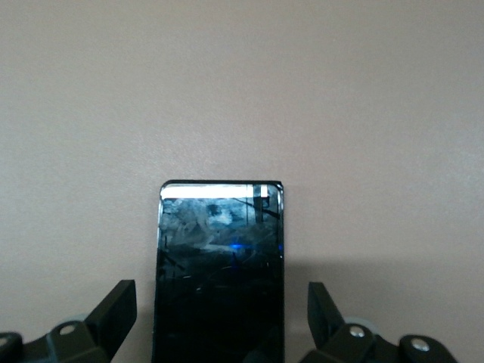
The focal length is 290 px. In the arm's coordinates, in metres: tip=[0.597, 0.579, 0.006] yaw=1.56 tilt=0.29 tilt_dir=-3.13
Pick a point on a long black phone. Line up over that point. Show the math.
Long black phone: at (220, 272)
Spot straight below the gripper: (224, 289)
Error right in the image ≈ -0.002 m
Error up in the image ≈ 0.010 m
Image right, in the arm's axes = (cos(yaw), sin(yaw)) = (cos(1.56), sin(1.56)) = (0.011, 1.000)
Image up, in the arm's axes = (-sin(yaw), cos(yaw)) = (-1.000, 0.011)
Move = error right · image right + error up · image up = -0.002 · (0.011, 1.000) + 0.010 · (-1.000, 0.011) = (-0.010, -0.002) m
Goal = tip + move = (0.597, 0.579) + (-0.010, -0.002) = (0.587, 0.577) m
Length of the move = √((-0.010)² + (-0.002)²) = 0.010 m
Lined up before the move (within 0.02 m)? 0.010 < 0.02, so yes
